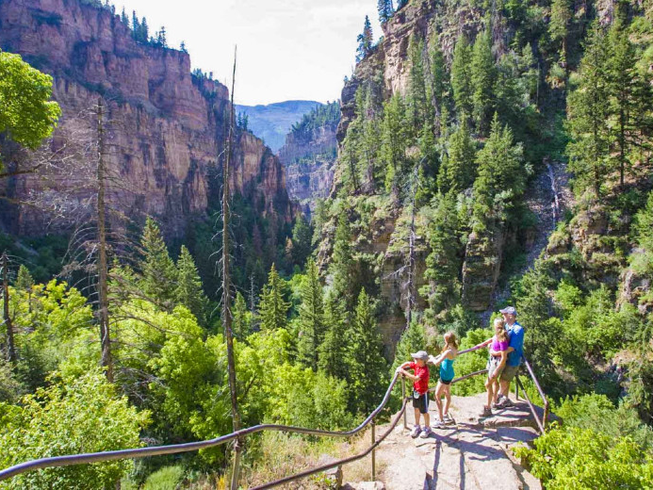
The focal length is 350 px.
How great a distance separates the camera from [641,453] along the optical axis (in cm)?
803

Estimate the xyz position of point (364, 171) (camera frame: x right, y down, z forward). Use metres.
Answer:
(5.13, -9.83, 47.21)

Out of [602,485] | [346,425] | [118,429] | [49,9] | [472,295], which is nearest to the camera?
[602,485]

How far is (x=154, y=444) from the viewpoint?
16.1m

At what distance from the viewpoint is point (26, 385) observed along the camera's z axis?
17.2 meters

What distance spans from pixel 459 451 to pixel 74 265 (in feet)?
35.4

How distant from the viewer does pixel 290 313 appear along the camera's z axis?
50.8 meters

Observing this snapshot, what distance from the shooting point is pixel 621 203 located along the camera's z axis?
2516cm

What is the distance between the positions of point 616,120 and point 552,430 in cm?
3117

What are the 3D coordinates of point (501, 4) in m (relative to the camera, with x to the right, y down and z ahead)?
(21.74, -29.79, 43.08)

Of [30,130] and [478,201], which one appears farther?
[478,201]

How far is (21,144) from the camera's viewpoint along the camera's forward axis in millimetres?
8985

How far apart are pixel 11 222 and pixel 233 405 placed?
7022cm

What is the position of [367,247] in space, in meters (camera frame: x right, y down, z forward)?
(4.51, 0.26, 38.66)

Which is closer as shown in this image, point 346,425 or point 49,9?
point 346,425

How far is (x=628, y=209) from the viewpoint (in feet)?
81.5

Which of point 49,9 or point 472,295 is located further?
point 49,9

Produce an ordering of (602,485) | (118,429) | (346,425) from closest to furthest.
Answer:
(602,485), (118,429), (346,425)

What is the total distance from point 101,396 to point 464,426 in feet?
27.7

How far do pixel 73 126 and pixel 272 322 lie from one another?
2695 centimetres

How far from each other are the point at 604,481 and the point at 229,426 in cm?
1517

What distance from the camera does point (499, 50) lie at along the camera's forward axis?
44.4 metres

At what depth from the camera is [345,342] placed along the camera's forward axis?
28.3 meters
